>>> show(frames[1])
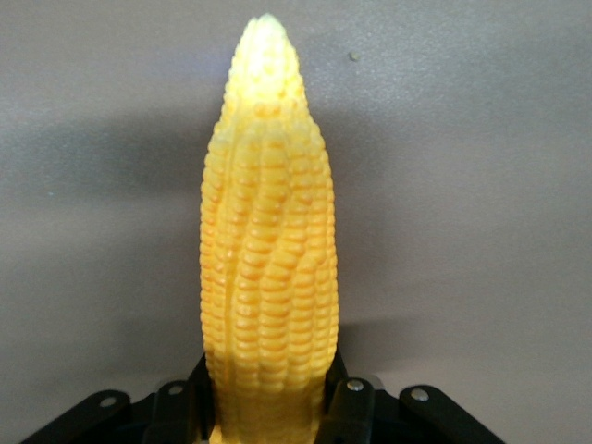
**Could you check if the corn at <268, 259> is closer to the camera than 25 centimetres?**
yes

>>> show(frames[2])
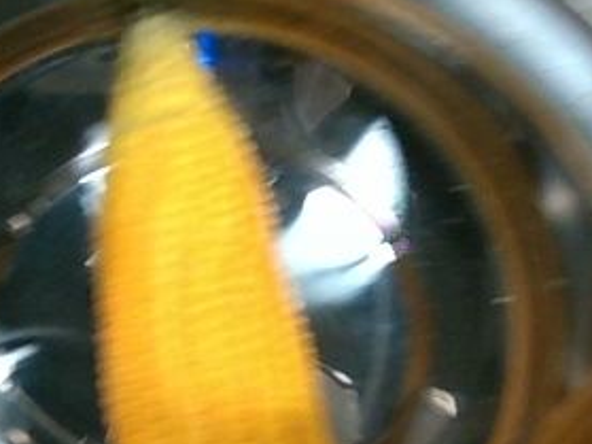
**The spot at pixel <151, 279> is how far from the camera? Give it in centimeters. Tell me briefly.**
The spot at pixel <151, 279> sits about 19.6 centimetres away.

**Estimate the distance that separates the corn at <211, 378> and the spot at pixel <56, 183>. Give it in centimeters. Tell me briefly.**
Around 7.6 centimetres, point to point.

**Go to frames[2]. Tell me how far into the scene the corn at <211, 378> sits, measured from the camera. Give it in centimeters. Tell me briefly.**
Roughly 19.4 centimetres from the viewpoint.

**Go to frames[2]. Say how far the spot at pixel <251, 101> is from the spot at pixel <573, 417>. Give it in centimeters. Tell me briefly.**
Around 12.3 centimetres.

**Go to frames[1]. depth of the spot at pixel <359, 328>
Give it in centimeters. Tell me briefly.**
Looks like 15.4 centimetres.

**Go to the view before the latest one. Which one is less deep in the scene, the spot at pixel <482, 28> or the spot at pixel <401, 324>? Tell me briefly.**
The nearer one is the spot at pixel <482, 28>.

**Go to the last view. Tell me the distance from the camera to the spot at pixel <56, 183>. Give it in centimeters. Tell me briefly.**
About 23.1 centimetres from the camera.

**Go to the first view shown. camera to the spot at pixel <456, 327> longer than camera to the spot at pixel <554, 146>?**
yes

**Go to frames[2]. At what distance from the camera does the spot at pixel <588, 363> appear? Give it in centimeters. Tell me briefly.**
Estimated at 20.8 centimetres.

